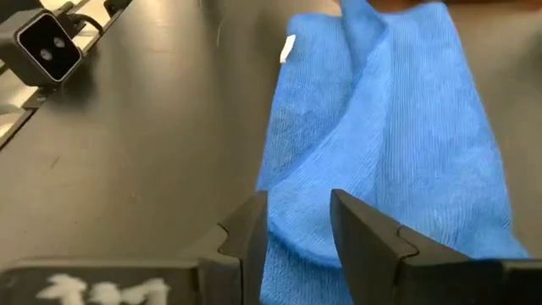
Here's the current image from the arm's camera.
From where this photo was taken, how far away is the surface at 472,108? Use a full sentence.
The surface at 472,108 lies at roughly 0.189 meters from the camera.

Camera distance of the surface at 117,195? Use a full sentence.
Measured from the camera, the surface at 117,195 is 0.171 meters away.

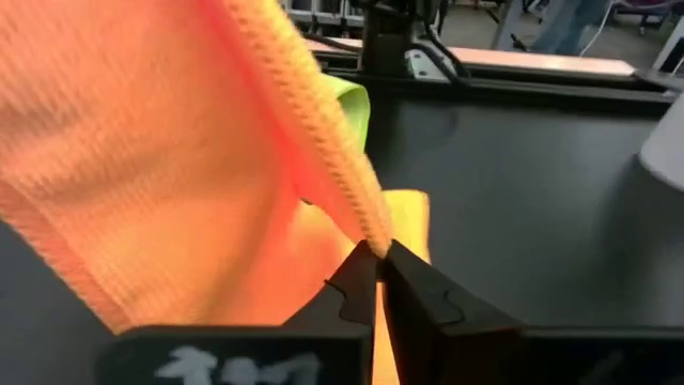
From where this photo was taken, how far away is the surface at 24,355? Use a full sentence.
The surface at 24,355 lies at roughly 0.163 meters from the camera.

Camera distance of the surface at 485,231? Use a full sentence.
Measured from the camera, the surface at 485,231 is 0.241 meters away.

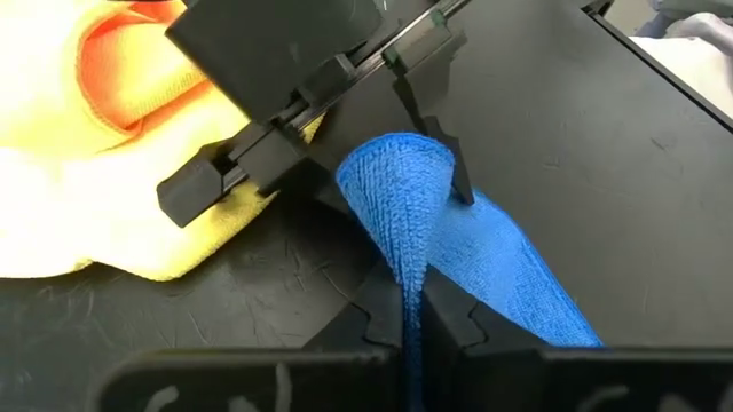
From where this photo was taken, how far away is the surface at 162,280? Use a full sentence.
The surface at 162,280 lies at roughly 0.185 meters from the camera.

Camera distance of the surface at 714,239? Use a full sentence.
Measured from the camera, the surface at 714,239 is 0.196 meters away.

